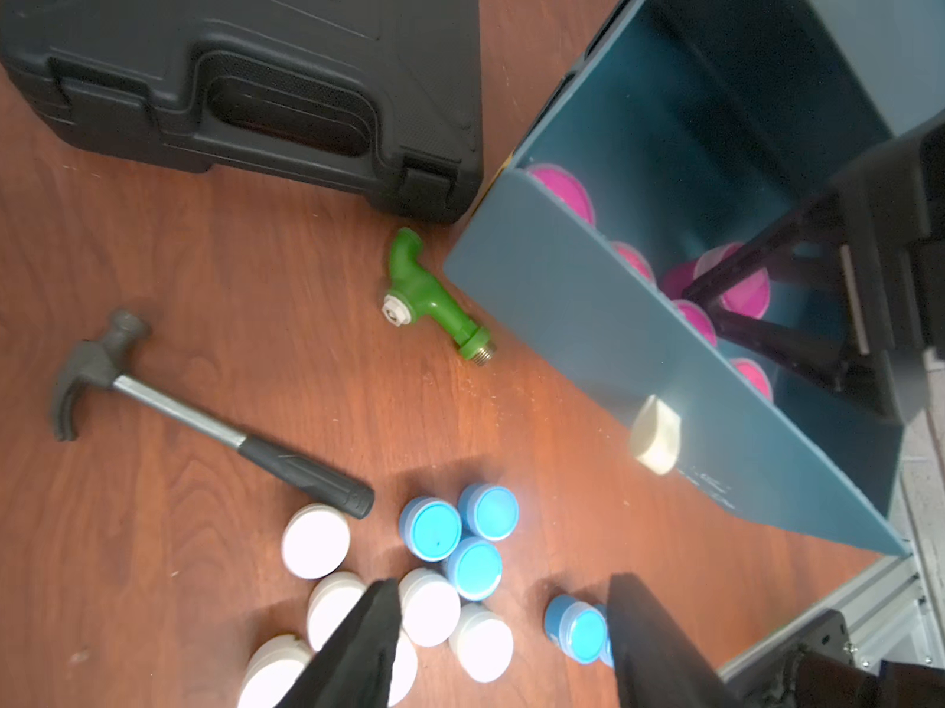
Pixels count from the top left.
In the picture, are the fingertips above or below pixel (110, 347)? below
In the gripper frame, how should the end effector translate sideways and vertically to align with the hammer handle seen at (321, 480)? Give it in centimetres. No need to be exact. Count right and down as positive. [-11, 8]
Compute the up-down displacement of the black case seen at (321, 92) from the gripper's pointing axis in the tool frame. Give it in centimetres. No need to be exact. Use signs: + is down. -12
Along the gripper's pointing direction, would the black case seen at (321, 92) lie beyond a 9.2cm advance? yes
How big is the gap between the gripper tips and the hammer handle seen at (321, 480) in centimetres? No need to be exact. 18
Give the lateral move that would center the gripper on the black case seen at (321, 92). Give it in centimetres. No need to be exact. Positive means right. -11
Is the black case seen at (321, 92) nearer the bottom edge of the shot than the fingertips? no
